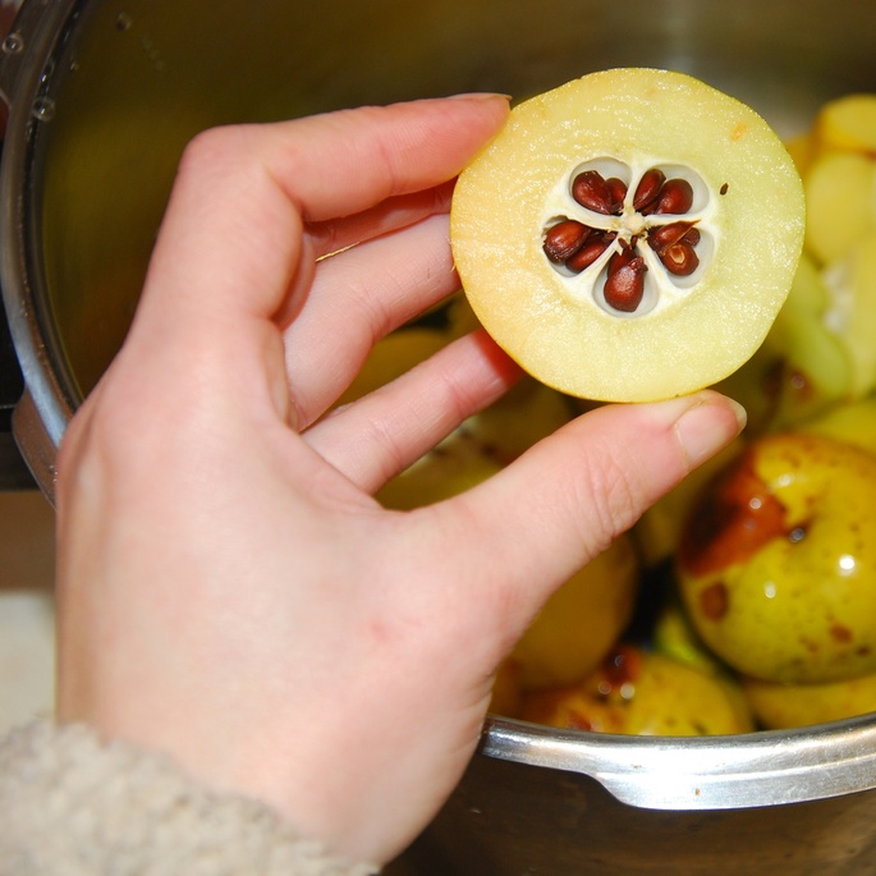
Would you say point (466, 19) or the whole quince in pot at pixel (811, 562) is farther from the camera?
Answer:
Point (466, 19)
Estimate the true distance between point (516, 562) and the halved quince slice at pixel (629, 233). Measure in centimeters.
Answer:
8.4 cm
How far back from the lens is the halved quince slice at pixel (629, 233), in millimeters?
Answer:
372 mm
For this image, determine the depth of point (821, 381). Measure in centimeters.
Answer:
48.9 cm
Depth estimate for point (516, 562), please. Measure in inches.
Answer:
12.8 in
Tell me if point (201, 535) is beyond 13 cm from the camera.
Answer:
Yes
